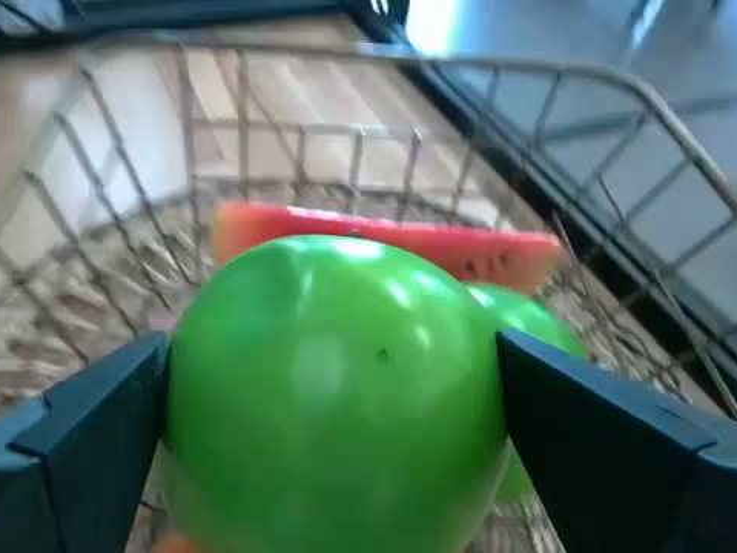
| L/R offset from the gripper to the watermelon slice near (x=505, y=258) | right: 2.6 inches |
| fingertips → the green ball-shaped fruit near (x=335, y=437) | 1.2 inches |
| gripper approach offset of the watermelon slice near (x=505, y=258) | 3.2 inches |
